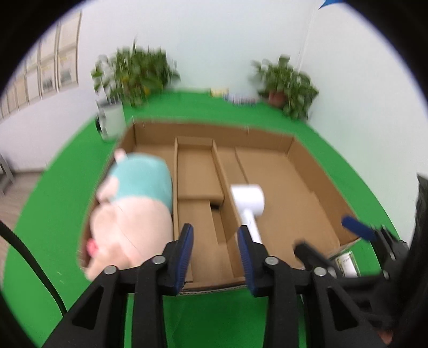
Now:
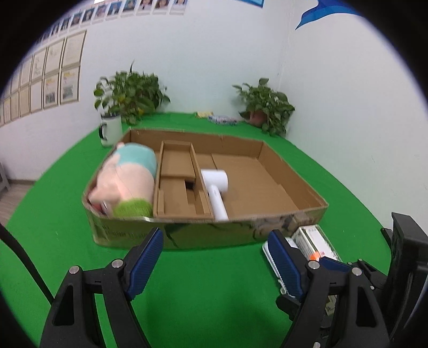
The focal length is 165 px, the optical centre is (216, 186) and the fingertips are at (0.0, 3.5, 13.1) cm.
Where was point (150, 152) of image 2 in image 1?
[161, 167]
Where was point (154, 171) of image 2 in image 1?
[169, 199]
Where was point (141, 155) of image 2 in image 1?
[149, 178]
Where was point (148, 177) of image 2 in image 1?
[163, 219]
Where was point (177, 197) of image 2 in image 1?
[203, 235]
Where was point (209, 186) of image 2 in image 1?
[242, 213]
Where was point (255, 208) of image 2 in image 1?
[290, 228]
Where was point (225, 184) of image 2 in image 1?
[260, 207]
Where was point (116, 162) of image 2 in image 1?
[115, 196]
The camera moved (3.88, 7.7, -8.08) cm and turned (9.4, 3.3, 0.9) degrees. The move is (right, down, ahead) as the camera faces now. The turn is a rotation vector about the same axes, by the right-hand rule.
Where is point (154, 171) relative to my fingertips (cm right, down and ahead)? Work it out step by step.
In image 1: (169, 199)
Lens distortion: small
Without the rotation = (169, 199) rotated by (-9.4, -3.3, -0.9) degrees = (157, 228)
Shift in y = 228 - 171 = 57 px
Pixels from centre = 228 - 186 = 42 px
Depth = (focal length · move down - pixels from centre · move ahead) / shift = (165 · 7.7 - 42 · (-8.08)) / 57 = (1270.5 - (-339.36)) / 57 = 1609.86 / 57 = 28.2 cm
Right of the camera ≈ -11.1 cm
Down from the camera ≈ -2.6 cm
Offset = (right, down, depth) - fingertips = (-11.1, -2.6, 28.2) - (0.0, 3.5, 13.1) = (-11.1, -6.1, 15.1) cm
Is that point where the fingertips would close? no
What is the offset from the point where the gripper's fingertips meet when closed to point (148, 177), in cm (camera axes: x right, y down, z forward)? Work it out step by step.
In image 1: (163, 219)
Lens distortion: small
Without the rotation = (163, 219) rotated by (-9.4, -3.3, -0.9) degrees = (150, 250)
Shift in y = 250 - 177 = 73 px
Pixels from centre = 250 - 186 = 64 px
Depth = (focal length · move down - pixels from centre · move ahead) / shift = (165 · 7.7 - 64 · (-8.08)) / 73 = (1270.5 - (-517.12)) / 73 = 1787.62 / 73 = 24.5 cm
Right of the camera ≈ -10.6 cm
Down from the camera ≈ -1.3 cm
Offset = (right, down, depth) - fingertips = (-10.6, -1.3, 24.5) - (0.0, 3.5, 13.1) = (-10.6, -4.8, 11.4) cm
Is that point where the fingertips would close? no
